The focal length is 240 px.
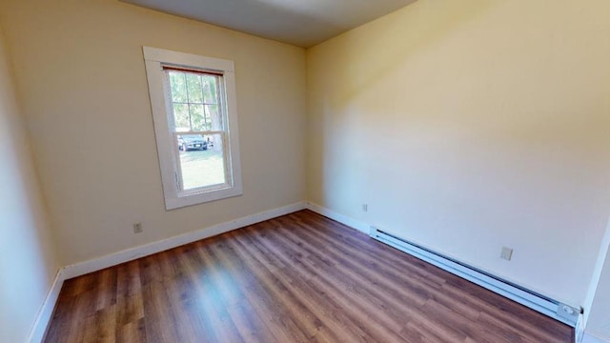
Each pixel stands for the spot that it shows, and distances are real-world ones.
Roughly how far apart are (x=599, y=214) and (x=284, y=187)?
3086mm

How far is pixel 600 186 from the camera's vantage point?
1.51 m

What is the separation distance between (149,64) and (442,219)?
3270 millimetres

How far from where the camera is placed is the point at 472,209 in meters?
2.11

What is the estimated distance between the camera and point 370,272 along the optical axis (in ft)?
7.54

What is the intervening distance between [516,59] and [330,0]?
5.17 feet

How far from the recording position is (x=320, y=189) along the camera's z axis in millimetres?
3732

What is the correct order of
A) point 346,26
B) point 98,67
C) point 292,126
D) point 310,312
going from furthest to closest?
point 292,126
point 346,26
point 98,67
point 310,312

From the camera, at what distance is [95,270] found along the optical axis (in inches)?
91.4

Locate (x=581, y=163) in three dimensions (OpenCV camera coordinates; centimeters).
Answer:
(181, -5, 156)

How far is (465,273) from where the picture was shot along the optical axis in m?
2.17

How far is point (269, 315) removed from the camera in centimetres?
179

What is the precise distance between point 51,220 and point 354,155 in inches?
122

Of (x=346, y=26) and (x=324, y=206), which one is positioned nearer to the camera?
(x=346, y=26)

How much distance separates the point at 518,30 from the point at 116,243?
392cm

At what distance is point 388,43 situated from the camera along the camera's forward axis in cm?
253

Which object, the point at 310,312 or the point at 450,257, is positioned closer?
the point at 310,312

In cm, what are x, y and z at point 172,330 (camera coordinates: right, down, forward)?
(-92, 110, 166)

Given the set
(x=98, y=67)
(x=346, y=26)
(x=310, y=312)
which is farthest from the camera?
(x=346, y=26)

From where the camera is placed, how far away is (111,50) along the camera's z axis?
7.18 ft

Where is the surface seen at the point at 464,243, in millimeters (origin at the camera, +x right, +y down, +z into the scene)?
(1463, 660, 2188)

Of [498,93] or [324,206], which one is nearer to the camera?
[498,93]

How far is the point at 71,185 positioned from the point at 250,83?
2110 millimetres
